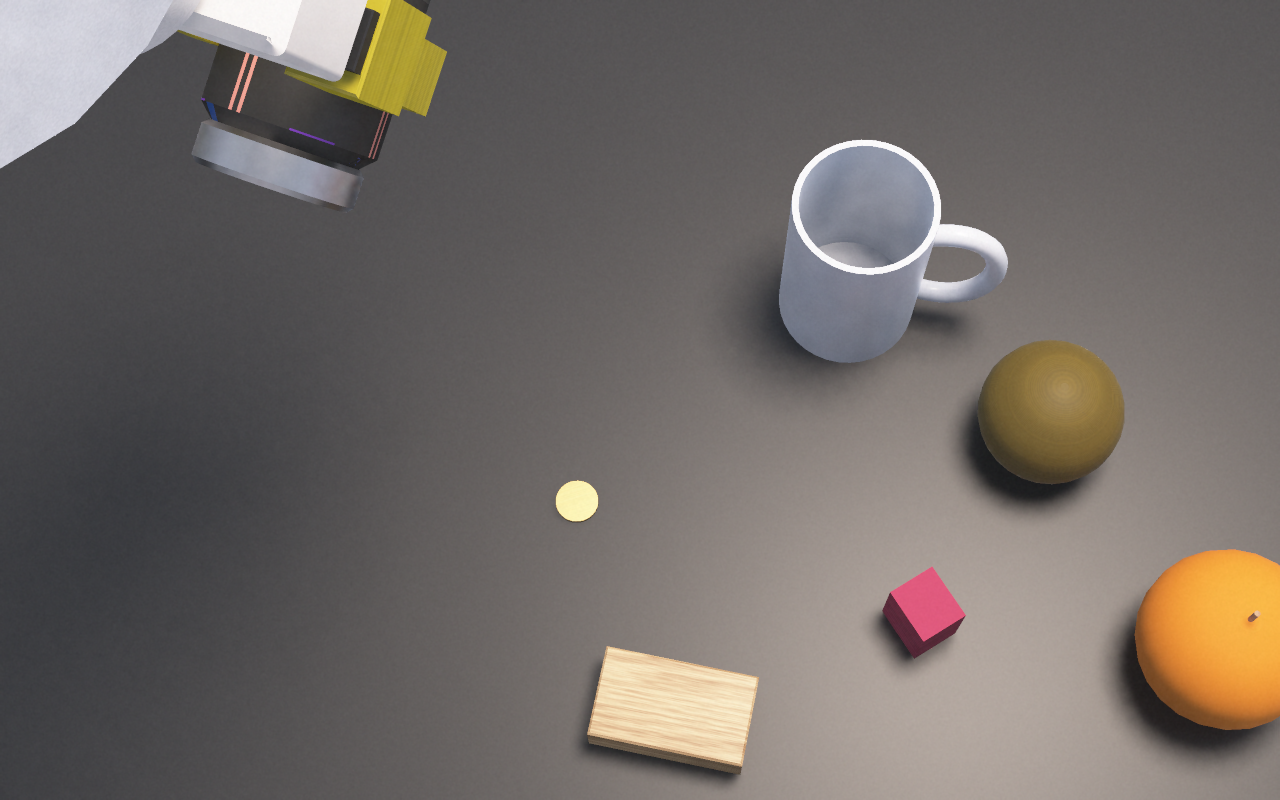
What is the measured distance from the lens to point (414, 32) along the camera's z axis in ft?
1.849

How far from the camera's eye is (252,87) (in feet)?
2.005

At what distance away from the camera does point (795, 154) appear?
974 mm

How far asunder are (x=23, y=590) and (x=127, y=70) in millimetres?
278

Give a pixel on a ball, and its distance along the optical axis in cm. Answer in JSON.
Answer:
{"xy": [1051, 412], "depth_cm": 85.6}

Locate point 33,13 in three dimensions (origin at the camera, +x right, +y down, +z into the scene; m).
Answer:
(-0.118, -0.075, 0.375)

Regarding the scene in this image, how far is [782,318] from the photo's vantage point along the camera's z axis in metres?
0.943

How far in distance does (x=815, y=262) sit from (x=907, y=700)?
8.08 inches

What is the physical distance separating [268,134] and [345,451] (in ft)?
1.076

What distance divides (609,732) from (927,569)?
0.160 metres

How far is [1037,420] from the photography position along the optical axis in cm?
85.8

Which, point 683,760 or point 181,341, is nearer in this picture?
point 683,760

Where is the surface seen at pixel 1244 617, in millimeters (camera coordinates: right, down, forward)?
(256, 92, 814)

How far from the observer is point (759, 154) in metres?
0.974

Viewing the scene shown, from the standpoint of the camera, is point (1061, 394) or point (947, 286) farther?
point (947, 286)

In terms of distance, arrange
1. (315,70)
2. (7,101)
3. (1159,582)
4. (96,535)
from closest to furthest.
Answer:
1. (7,101)
2. (315,70)
3. (1159,582)
4. (96,535)

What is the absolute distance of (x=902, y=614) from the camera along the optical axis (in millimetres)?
860

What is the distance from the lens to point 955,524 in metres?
0.906
